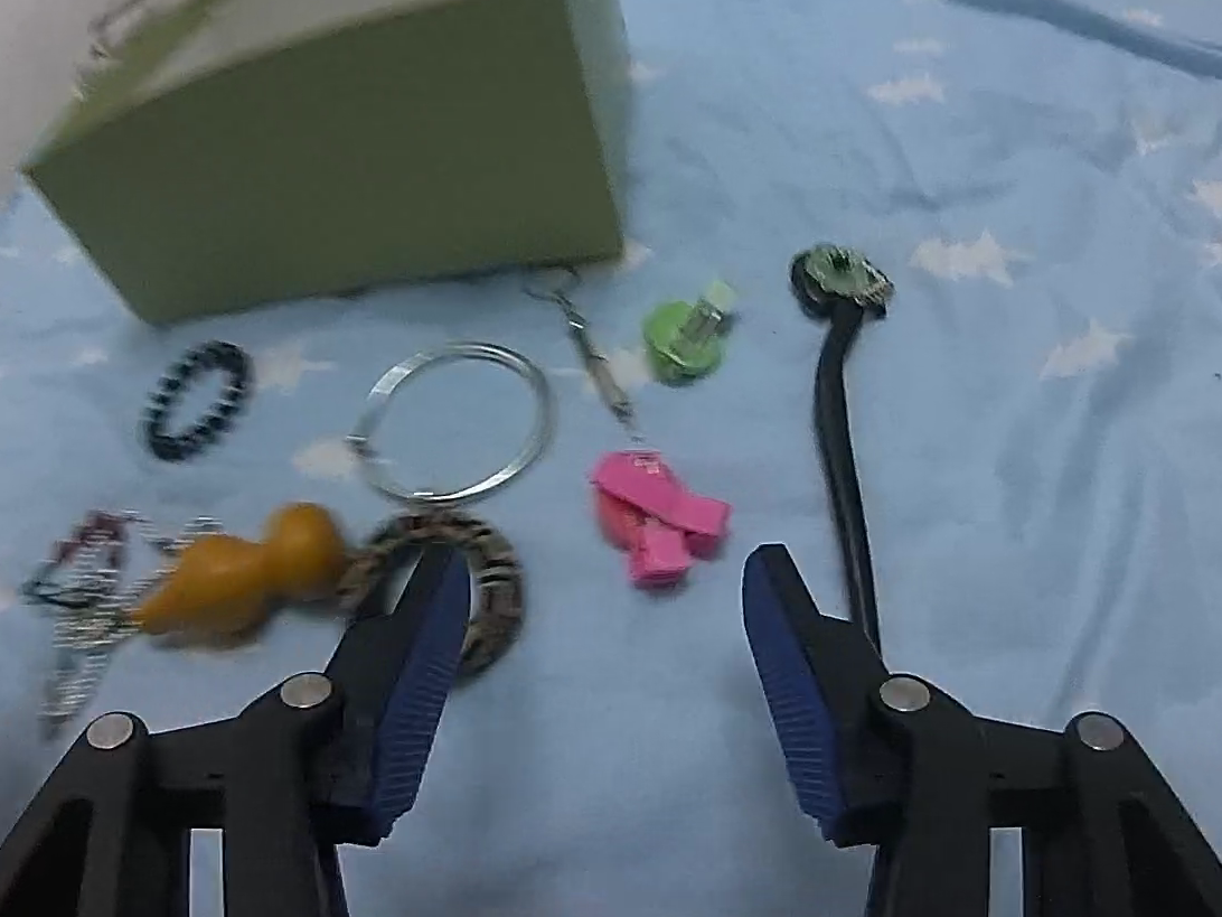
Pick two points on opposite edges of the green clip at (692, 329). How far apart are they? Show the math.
True size: about 2.5 cm
Opposite edges: (680, 300), (710, 372)
Size in pixels = sqrt((710 - 680)^2 + (372 - 300)^2) = 78 px
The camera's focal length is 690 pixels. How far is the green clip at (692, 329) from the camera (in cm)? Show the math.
Distance from the camera = focal length * true size / size in pixels = 690 * 2.5 / 78 = 22.1 cm
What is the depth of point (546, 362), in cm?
22.2
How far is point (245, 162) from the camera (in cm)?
21.5
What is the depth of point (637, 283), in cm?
23.6
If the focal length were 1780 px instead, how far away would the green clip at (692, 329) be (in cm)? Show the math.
Distance from the camera = focal length * true size / size in pixels = 1780 * 2.5 / 78 = 57.1 cm
